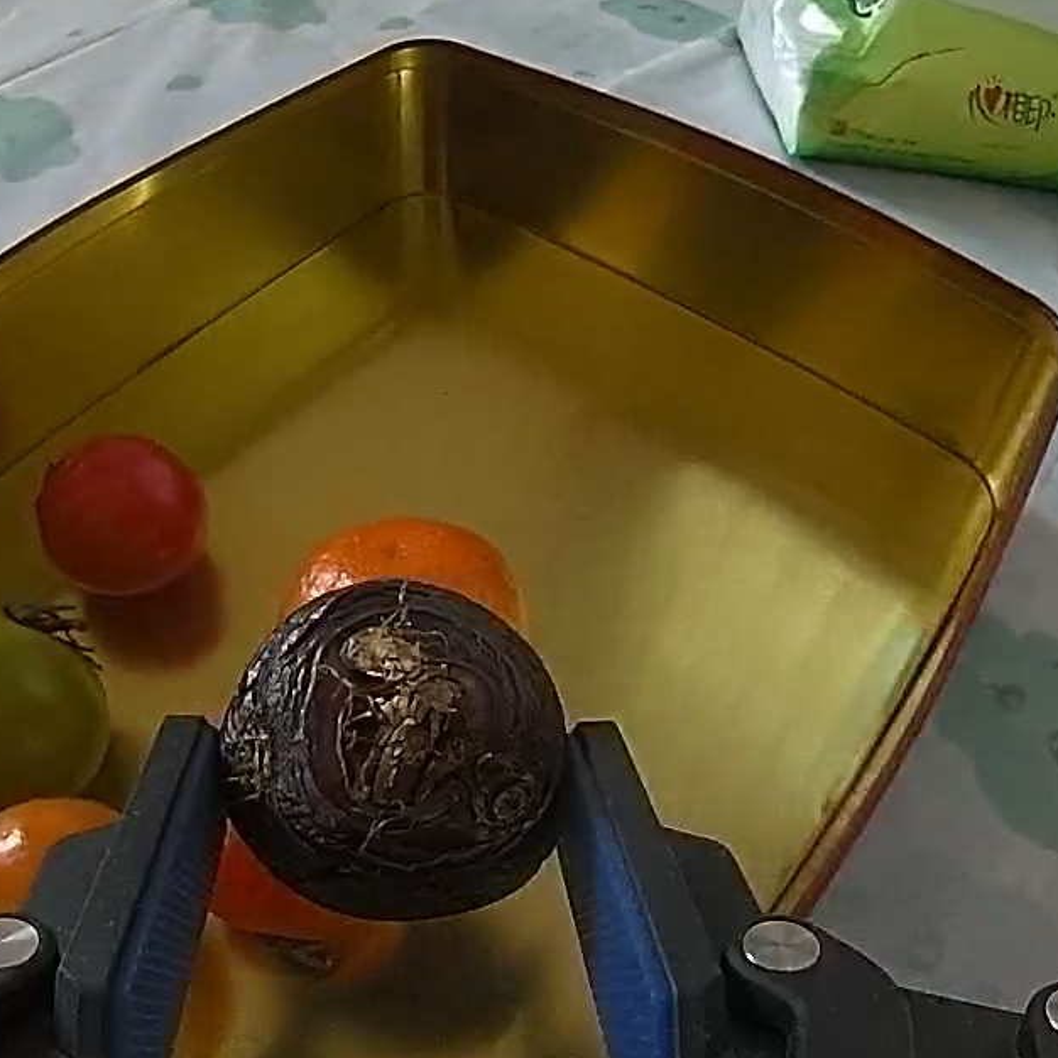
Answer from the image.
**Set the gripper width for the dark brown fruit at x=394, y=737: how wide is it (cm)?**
Measured across, the dark brown fruit at x=394, y=737 comes to 3.7 cm.

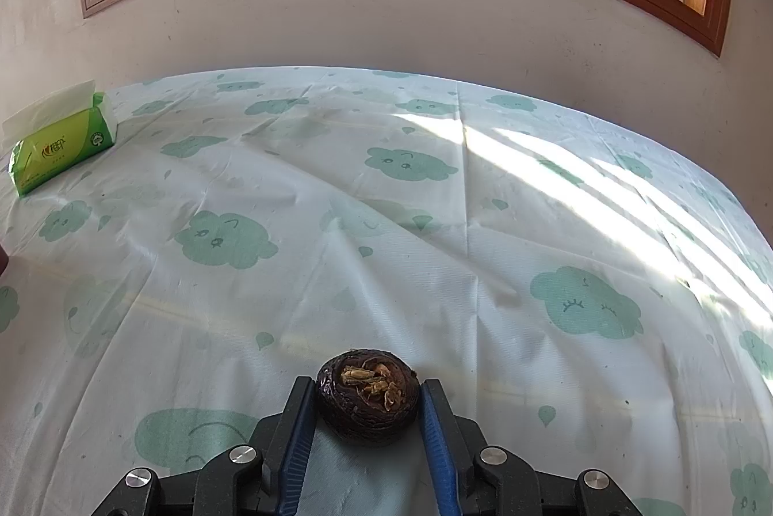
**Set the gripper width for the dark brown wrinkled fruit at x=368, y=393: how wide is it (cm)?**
Measured across, the dark brown wrinkled fruit at x=368, y=393 comes to 3.2 cm.

